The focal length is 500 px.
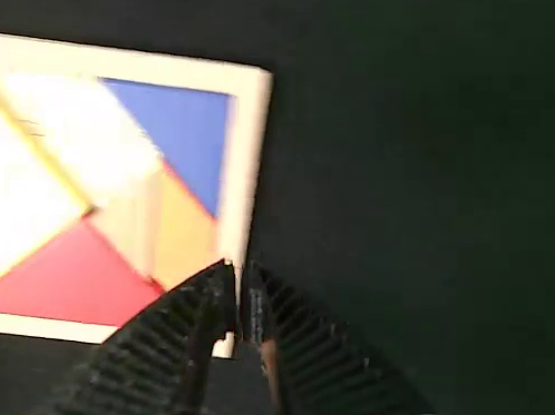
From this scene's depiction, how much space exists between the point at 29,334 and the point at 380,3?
194mm

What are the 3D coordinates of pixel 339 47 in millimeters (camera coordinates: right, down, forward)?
(21, -56, 176)

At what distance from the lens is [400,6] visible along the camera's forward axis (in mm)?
171

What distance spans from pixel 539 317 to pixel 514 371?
0.028 meters

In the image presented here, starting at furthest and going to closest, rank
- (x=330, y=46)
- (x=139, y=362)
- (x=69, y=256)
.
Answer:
(x=69, y=256) → (x=330, y=46) → (x=139, y=362)

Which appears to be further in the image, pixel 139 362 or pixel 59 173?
pixel 59 173

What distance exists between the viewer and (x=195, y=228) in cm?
20.0

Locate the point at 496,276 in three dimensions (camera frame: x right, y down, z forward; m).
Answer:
(0.088, 0.028, 0.205)

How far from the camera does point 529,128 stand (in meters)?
0.184

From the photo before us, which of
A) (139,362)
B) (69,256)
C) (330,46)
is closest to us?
(139,362)

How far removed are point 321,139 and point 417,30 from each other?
49 mm

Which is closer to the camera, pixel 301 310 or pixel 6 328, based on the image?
pixel 301 310

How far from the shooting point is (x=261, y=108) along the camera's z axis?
0.600 feet

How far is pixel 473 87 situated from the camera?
18.0cm

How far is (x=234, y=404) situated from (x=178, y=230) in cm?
8.9

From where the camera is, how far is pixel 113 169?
19.3cm

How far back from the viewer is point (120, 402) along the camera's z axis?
0.083 m

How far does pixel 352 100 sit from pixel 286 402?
122 millimetres

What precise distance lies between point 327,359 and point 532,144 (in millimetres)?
134

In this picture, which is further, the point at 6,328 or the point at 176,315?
the point at 6,328

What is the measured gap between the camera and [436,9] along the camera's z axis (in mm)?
171

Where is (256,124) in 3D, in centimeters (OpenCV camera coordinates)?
(-0.8, -3.1, 18.5)

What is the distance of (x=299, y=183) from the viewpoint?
194 mm
